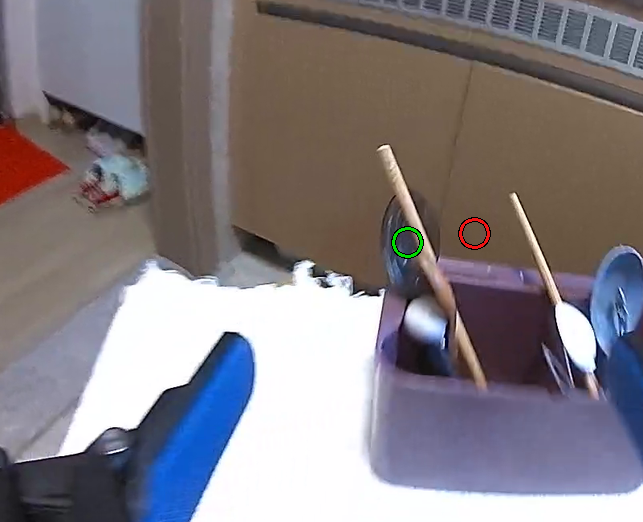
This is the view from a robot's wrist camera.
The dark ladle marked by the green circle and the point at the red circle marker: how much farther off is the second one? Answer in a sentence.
From the camera, the point at the red circle marker is more distant than the dark ladle marked by the green circle by 60.9 centimetres.
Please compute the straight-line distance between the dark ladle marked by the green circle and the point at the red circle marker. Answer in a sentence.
The point at the red circle marker lies at a distance from the dark ladle marked by the green circle of about 65.2 centimetres.
